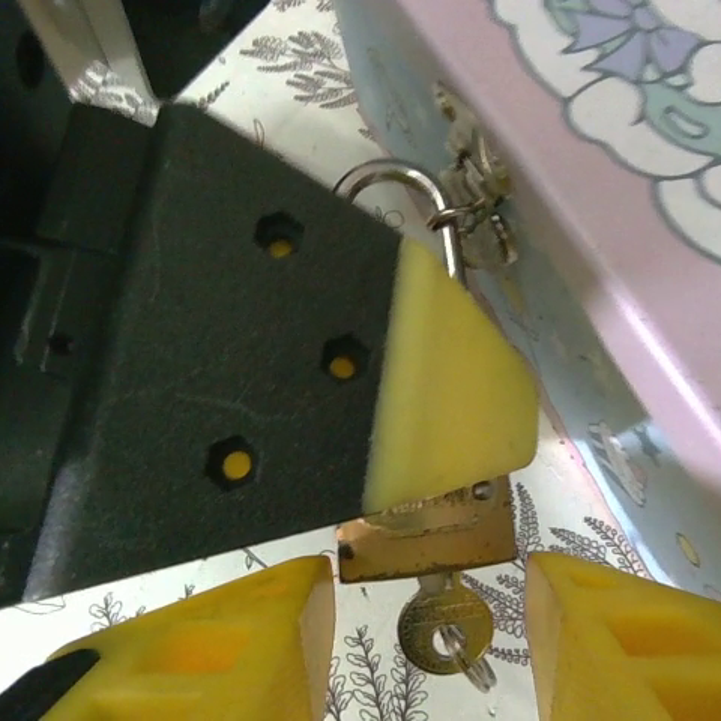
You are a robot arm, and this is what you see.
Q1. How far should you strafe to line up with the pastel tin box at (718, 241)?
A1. 1.4 inches to the right

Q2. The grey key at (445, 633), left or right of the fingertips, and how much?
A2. 0.1 inches to the right

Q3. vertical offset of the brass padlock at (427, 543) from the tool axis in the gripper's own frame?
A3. 0.2 inches up

